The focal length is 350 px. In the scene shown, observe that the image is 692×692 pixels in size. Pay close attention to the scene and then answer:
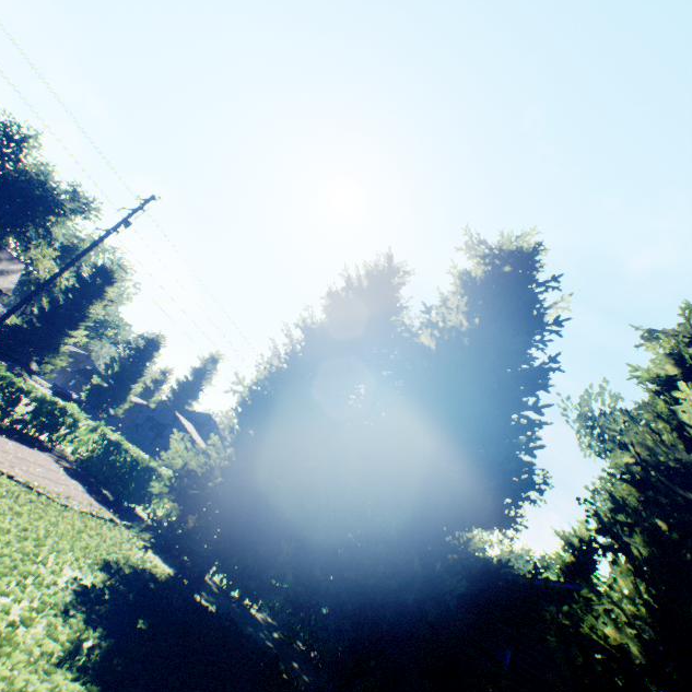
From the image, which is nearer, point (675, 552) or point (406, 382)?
point (675, 552)

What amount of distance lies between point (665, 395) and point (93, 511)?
1586 cm

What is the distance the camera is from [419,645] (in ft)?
17.7

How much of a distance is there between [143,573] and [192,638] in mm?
2393

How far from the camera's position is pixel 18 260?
43788 millimetres

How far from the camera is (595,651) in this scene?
6018 mm

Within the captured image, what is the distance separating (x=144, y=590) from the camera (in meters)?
7.26

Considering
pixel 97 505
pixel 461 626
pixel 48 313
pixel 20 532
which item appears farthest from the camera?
pixel 48 313

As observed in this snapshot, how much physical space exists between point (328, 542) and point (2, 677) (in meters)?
5.77

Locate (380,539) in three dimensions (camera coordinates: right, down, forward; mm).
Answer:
(800, 4443, 8018)

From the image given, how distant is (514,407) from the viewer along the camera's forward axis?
8.49m

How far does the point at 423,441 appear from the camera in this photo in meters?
8.00

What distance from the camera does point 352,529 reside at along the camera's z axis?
7758mm

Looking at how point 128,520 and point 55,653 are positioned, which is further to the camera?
point 128,520

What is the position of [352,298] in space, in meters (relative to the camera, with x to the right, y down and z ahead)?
(0.23, -1.64, 12.28)

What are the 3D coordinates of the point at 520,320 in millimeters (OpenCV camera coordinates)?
(4896, -698, 9823)

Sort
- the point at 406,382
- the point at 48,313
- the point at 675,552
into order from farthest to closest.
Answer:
the point at 48,313 > the point at 406,382 > the point at 675,552

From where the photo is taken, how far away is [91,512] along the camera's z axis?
9.88m

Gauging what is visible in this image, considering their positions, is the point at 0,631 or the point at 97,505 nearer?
the point at 0,631

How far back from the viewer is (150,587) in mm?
7530

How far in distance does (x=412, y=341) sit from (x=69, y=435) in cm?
1685

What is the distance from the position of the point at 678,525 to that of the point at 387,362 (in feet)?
22.9

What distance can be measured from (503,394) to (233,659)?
7.80 m
